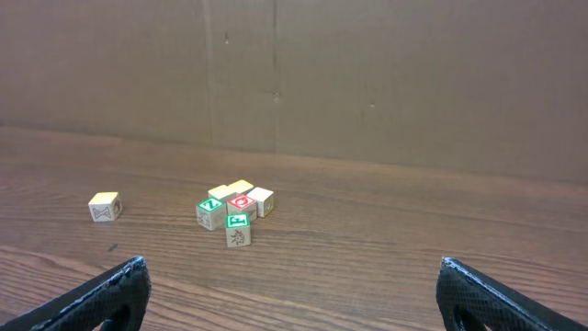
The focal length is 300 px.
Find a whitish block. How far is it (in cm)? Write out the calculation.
Pixel: (211, 208)
Endpoints: (211, 198), (211, 230)
Size in the image = 230 − 198 = 32 px
Real size ≈ 4.4 cm
Distance from the camera = focal length × real size / size in the image = 300 × 4.4 / 32 = 41.2 cm
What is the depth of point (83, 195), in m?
0.487
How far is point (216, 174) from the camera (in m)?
0.564
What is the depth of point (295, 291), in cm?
32.1
